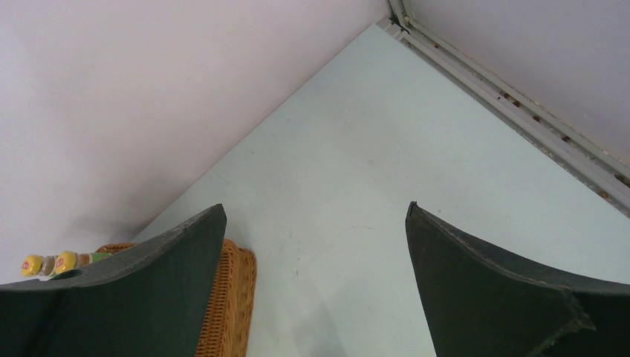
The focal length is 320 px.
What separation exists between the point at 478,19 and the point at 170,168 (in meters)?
0.592

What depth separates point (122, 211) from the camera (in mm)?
663

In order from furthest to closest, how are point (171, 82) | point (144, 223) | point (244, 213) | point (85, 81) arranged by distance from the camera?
point (144, 223)
point (244, 213)
point (171, 82)
point (85, 81)

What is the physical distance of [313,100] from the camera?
61.1 centimetres

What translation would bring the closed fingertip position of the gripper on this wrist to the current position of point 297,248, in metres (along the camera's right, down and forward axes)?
(-0.031, 0.094, 0.364)

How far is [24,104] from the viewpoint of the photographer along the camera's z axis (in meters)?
0.447

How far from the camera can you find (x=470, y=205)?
1.363ft

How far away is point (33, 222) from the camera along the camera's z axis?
23.00 inches

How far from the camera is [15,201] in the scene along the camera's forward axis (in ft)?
1.770

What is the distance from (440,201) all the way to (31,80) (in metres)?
0.580

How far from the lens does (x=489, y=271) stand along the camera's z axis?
80 mm

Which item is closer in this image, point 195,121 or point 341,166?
point 341,166

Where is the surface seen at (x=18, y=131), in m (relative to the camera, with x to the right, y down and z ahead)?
(-0.441, -0.070, 0.468)

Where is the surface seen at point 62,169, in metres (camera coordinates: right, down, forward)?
(-0.434, -0.016, 0.538)

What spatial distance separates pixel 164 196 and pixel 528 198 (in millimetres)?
658

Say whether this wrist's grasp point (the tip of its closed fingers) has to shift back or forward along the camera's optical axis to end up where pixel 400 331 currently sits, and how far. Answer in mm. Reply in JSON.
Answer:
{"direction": "forward", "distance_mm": 251}

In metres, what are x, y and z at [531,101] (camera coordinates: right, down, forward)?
(0.313, -0.113, 0.464)

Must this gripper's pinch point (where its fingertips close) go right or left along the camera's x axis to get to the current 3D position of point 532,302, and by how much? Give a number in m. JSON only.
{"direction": "right", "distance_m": 0.045}

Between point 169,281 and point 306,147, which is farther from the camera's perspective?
point 306,147

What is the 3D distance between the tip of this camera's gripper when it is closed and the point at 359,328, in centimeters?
33.5

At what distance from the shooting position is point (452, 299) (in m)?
0.101

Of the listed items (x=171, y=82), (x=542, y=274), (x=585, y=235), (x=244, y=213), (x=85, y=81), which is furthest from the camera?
(x=244, y=213)

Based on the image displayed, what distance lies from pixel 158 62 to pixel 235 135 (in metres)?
0.206

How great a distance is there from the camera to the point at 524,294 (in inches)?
2.62

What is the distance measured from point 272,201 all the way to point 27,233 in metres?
0.469

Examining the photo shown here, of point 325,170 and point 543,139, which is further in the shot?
point 325,170

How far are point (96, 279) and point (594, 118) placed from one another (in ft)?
1.667
